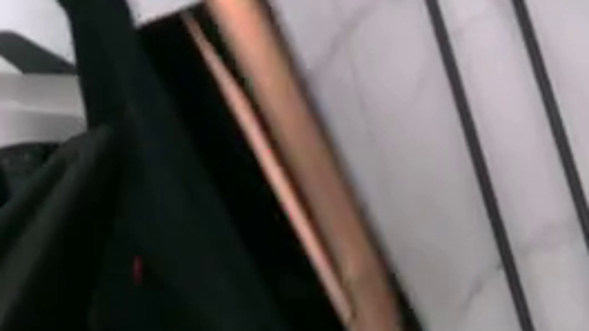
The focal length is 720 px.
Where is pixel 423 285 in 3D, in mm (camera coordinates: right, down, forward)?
(199, 184, 1094)

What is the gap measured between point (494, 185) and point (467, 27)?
0.261 m

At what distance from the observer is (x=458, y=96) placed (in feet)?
3.713

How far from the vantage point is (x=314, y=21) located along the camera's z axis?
113.5 centimetres

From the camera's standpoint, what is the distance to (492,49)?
1.157m

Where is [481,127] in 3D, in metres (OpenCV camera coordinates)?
(0.300, -0.060, 1.136)

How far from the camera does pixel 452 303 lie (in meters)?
1.091

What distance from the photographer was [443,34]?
1.146 m

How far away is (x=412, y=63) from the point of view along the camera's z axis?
113.9cm

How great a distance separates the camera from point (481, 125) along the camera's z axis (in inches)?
44.73

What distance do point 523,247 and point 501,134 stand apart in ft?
0.601

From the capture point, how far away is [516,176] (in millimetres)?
1130

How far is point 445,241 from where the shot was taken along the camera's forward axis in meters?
1.103

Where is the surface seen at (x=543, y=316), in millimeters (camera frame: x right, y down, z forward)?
(389, 236, 1100)
